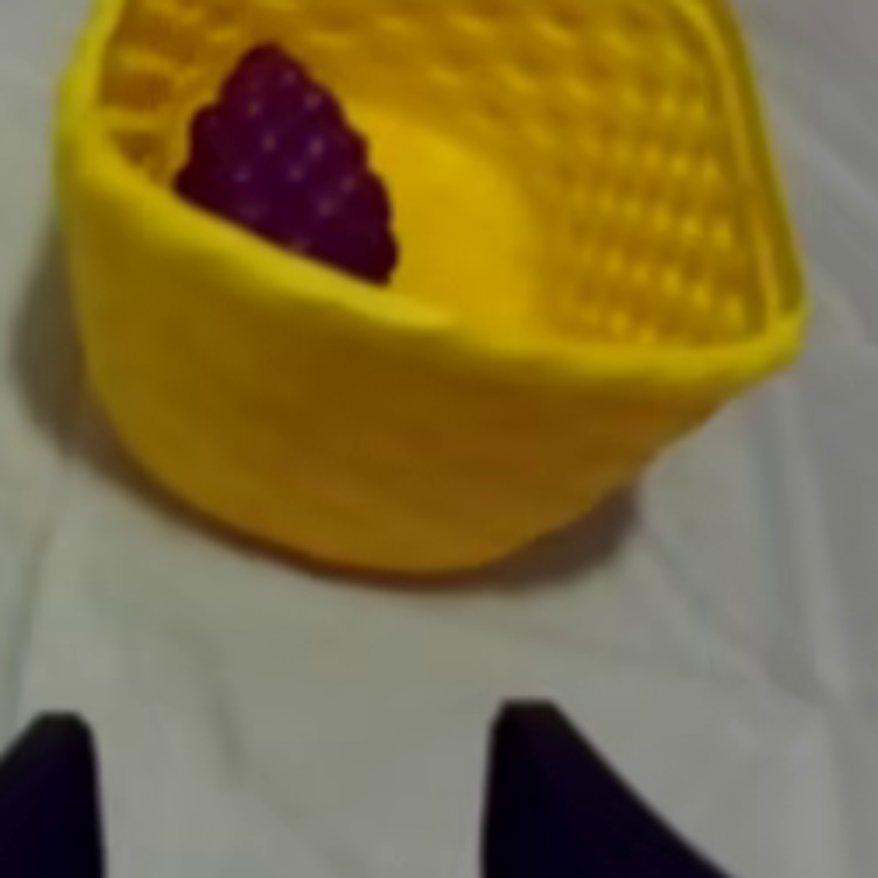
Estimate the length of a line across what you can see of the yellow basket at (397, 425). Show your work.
Real size: about 16.4 cm
Edge pixels: (71, 74), (779, 366)
Apparent size = sqrt((779 - 71)^2 + (366 - 74)^2) = 766 px
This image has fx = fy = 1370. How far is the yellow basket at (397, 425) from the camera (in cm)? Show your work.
Depth = focal length * real size / apparent size = 1370 * 16.4 / 766 = 29.3 cm
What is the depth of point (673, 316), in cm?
37.1
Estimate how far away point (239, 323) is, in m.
0.270
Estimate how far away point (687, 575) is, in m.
0.389
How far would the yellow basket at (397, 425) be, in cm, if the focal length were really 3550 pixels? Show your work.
Depth = focal length * real size / apparent size = 3550 * 16.4 / 766 = 76.0 cm
